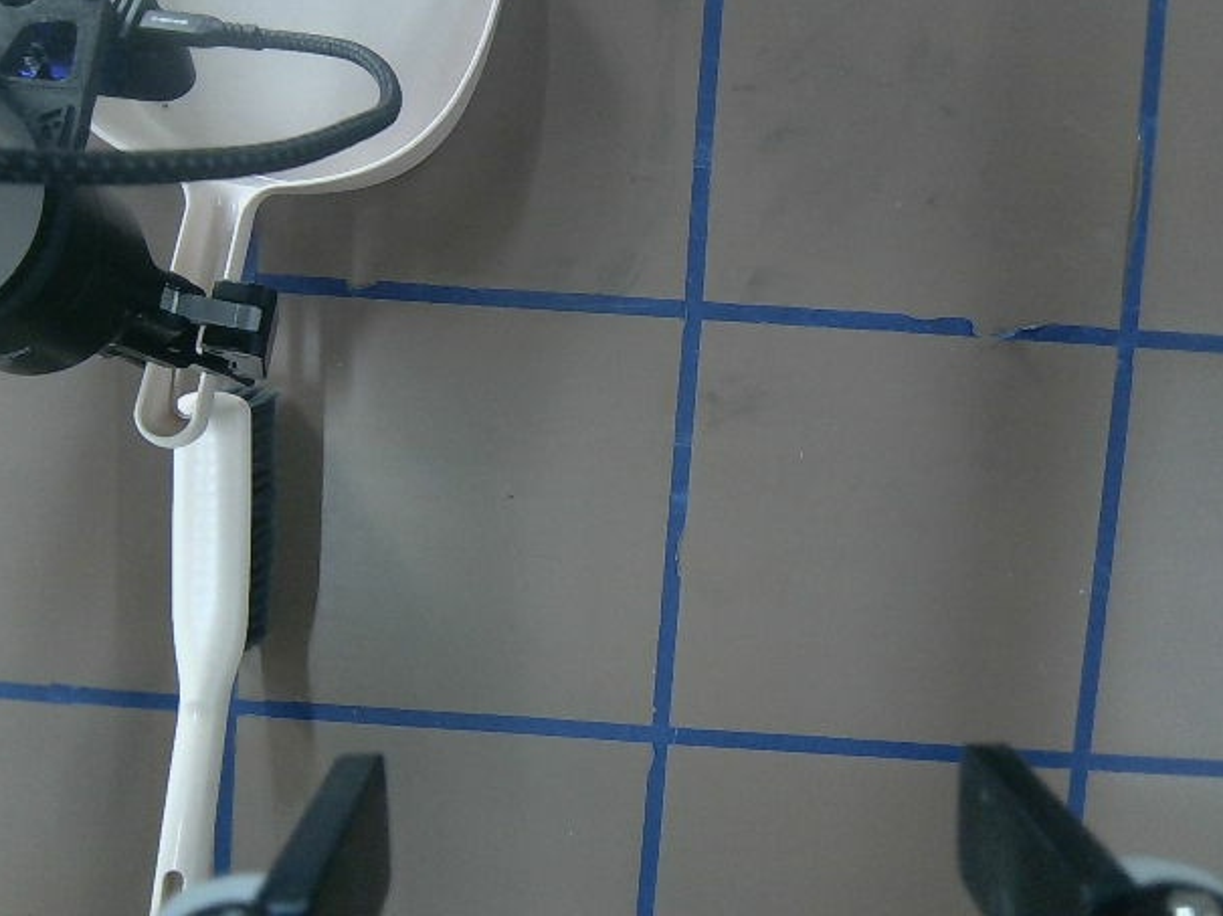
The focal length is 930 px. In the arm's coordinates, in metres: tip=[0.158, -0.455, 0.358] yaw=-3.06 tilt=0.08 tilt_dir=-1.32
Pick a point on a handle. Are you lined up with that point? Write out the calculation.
Handle: at (211, 470)
Going straight down, the gripper lands at: (632, 528)
Error right in the image ≈ -0.210 m
Error up in the image ≈ 0.038 m
Image right, in the arm's axes = (cos(yaw), sin(yaw)) = (cos(-3.06), sin(-3.06)) = (-0.997, -0.082)
Image up, in the arm's axes = (-sin(yaw), cos(yaw)) = (0.082, -0.997)
Move = error right × image right + error up × image up = -0.210 × (-0.997, -0.082) + 0.038 × (0.082, -0.997) = (0.212, -0.021) m
New position = tip + move = (0.158, -0.455) + (0.212, -0.021) = (0.370, -0.476) m
Distance to move = √(0.212² + (-0.021)²) = 0.213 m
Lined up (within 0.02 m)? 0.213 ≥ 0.02, so no
